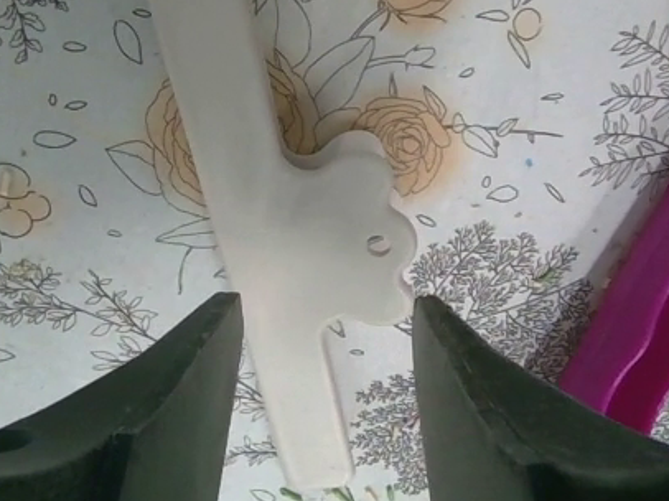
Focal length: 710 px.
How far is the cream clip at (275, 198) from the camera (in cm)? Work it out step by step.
Actual span ≈ 4.3 cm
Opposite edges: (209, 218), (388, 166)
Span in the image = √((388 - 209)² + (218 - 166)²) = 186 px
Distance from the camera = focal length · actual span / span in the image = 710 · 4.3 / 186 = 16.4 cm
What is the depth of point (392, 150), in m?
0.177
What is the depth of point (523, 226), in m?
0.194
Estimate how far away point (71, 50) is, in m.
0.152
